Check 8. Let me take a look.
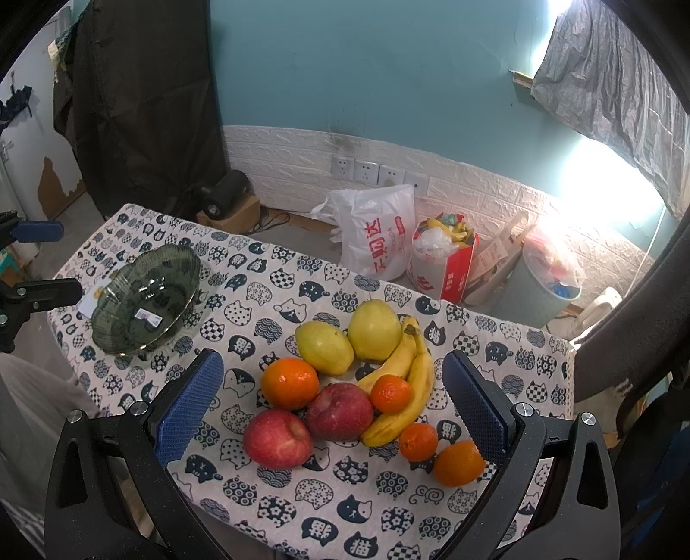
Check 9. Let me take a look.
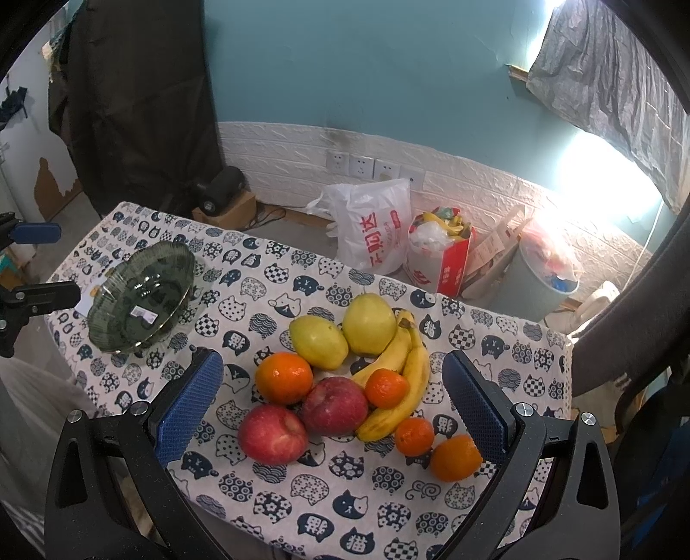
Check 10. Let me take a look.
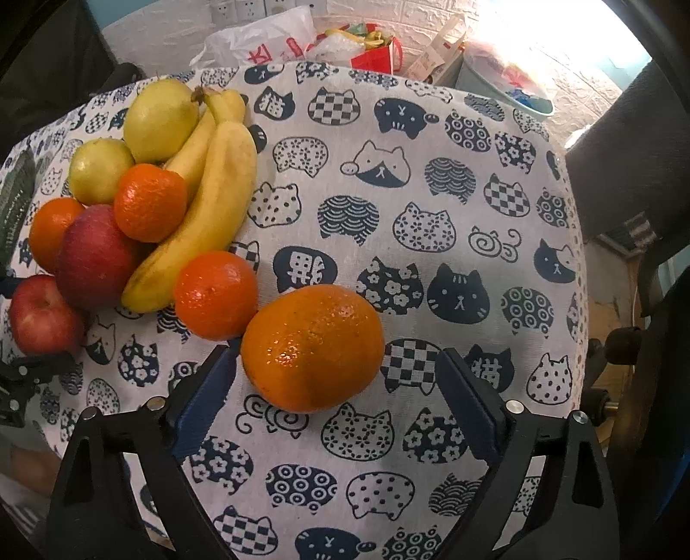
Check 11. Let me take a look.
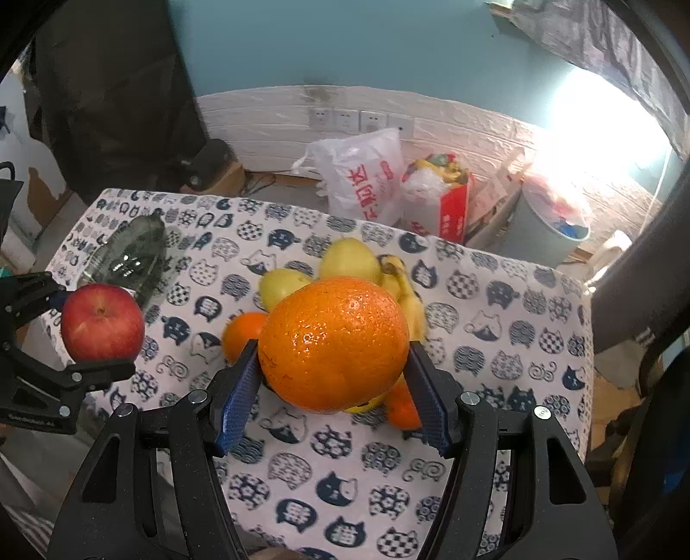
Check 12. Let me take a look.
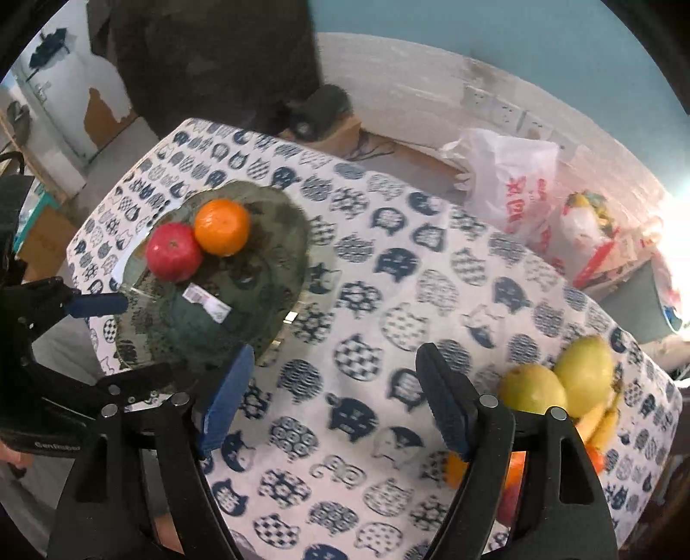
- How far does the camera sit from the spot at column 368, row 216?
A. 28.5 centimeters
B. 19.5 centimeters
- A. 28.5 centimeters
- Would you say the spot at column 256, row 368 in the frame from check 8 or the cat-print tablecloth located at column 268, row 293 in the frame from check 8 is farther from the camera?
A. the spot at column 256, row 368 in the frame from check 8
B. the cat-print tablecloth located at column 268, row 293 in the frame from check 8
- B. the cat-print tablecloth located at column 268, row 293 in the frame from check 8
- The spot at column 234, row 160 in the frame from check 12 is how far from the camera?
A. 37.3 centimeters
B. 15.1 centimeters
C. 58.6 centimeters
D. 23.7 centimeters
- A. 37.3 centimeters
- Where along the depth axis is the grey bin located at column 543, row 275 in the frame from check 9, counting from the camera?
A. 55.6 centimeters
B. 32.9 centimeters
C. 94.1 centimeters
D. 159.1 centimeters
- A. 55.6 centimeters
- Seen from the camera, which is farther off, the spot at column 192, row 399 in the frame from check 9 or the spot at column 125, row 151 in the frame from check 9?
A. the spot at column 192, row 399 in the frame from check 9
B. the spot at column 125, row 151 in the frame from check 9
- B. the spot at column 125, row 151 in the frame from check 9
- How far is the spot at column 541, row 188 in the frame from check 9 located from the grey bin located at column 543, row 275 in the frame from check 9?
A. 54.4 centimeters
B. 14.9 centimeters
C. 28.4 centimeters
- C. 28.4 centimeters
